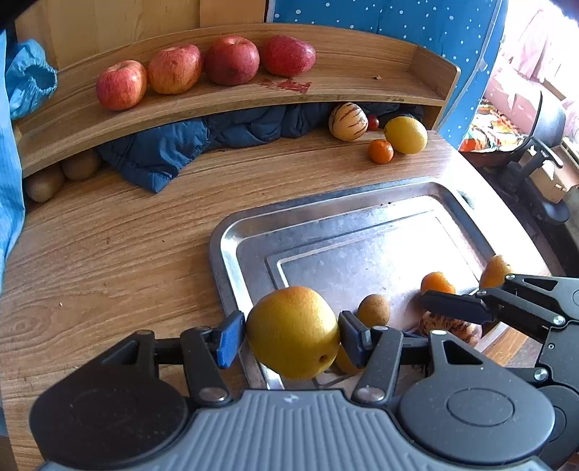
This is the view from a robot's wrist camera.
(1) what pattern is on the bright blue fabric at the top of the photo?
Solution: small white dots or specks
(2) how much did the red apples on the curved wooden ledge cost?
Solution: the photo can't tell us what they cost.
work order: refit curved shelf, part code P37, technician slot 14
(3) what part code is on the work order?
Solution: P37
(4) Is the camera more than 16 centimeters away from the wooden tabletop at (108,246)?
Solution: Yes.
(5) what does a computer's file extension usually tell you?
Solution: the type of file
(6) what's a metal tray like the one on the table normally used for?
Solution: holding or carrying food
(7) I want to know how far the point at (293,332) is from the camera.
Solution: About 12.2 centimeters.
